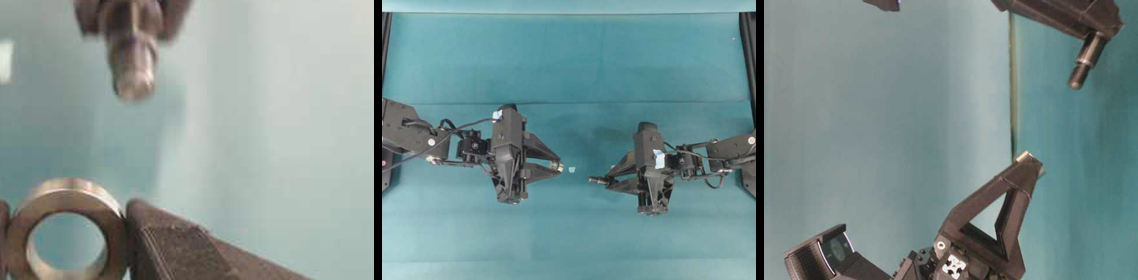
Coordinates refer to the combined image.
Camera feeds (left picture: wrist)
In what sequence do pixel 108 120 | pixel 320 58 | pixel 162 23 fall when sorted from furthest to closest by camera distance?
pixel 320 58, pixel 108 120, pixel 162 23

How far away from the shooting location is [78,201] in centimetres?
15.7

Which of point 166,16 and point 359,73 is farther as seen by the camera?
point 359,73

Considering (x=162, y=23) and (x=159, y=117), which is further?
(x=159, y=117)

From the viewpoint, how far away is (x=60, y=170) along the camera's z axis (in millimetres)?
284

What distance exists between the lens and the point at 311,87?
1.089ft

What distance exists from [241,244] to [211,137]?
43mm

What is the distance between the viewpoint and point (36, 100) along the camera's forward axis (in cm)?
29.7

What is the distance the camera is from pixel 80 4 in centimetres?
20.4

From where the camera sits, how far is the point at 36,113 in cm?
29.4

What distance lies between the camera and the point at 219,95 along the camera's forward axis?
0.319 meters

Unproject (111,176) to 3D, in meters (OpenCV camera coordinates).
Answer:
(-0.027, 0.013, 0.288)

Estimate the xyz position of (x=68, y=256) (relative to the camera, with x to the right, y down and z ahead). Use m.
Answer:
(-0.039, 0.038, 0.267)

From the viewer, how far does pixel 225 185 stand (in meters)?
0.299

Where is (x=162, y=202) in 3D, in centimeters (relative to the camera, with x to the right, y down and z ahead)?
(-0.9, 2.2, 28.9)

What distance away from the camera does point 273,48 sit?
0.337 m

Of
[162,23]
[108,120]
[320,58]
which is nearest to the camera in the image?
[162,23]

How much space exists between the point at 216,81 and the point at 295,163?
0.144 feet

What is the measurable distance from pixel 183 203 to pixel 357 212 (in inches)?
2.60

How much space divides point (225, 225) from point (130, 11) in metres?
0.114

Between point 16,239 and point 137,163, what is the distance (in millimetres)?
140

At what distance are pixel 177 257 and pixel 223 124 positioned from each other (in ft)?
0.655

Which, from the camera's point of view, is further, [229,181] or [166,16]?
[229,181]
